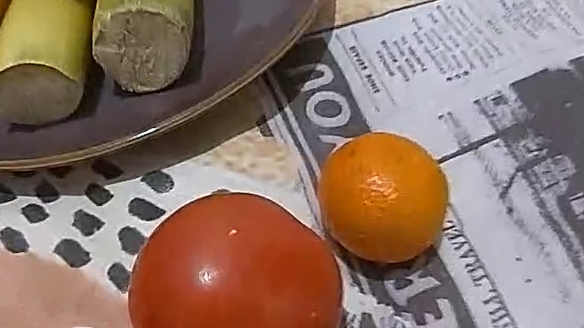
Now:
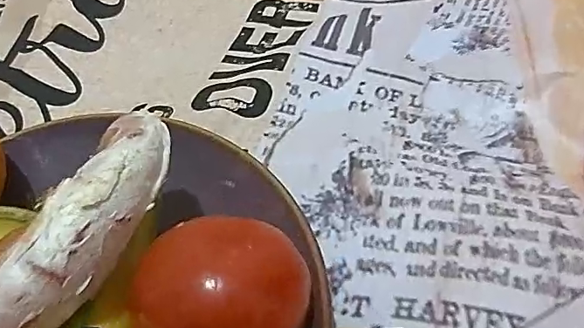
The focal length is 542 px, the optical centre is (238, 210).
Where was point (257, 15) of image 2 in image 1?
out of view
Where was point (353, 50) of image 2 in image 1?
out of view
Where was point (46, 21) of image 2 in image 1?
out of view
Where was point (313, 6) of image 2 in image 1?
out of view
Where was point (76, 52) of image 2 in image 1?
out of view
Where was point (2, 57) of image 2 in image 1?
out of view
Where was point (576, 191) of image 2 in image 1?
out of view
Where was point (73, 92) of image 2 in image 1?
out of view
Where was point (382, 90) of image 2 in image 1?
out of view
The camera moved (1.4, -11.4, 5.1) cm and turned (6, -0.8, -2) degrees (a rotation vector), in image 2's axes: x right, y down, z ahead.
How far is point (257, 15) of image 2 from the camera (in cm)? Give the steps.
Match in image 1: out of view, so can't triangulate
Depth ≈ 32.1 cm
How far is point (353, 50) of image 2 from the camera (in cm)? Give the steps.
Match in image 1: out of view, so can't triangulate
Depth ≈ 28.3 cm
